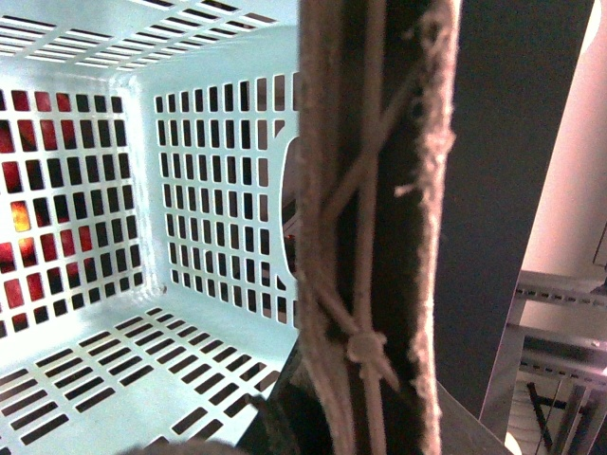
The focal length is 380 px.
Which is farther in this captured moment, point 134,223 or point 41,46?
point 134,223

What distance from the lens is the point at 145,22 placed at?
0.20 meters

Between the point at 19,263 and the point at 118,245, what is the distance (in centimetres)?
7.6

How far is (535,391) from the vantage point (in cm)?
8.0

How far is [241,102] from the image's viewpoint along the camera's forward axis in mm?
285

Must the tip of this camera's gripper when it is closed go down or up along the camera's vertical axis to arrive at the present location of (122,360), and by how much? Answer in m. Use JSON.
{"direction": "down", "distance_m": 0.080}

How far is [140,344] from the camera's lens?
0.31 meters

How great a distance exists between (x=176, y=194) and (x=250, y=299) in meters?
0.12

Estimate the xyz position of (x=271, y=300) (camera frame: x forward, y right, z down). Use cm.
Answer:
(32.8, -2.7, 5.9)

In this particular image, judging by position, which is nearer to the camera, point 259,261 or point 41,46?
point 41,46

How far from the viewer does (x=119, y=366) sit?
0.921 feet

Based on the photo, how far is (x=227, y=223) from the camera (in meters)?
0.33

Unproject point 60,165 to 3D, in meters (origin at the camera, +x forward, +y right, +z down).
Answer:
(0.294, -0.190, -0.053)

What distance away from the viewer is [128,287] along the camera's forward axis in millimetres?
354

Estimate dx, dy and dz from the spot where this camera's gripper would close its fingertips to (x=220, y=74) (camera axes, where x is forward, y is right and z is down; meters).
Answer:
(0.180, -0.071, -0.140)

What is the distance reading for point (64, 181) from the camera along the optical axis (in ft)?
0.98

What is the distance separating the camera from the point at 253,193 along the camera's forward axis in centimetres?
30.5

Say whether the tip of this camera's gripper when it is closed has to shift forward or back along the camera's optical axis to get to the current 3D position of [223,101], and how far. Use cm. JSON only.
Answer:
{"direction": "forward", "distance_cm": 19.4}

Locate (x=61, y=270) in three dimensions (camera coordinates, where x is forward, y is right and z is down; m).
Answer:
(0.308, -0.198, 0.031)

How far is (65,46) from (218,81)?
100 mm

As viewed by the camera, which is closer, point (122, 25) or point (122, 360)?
point (122, 25)

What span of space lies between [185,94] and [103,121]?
72 mm

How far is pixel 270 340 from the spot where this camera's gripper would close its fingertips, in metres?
0.23

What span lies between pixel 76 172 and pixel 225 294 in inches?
6.34
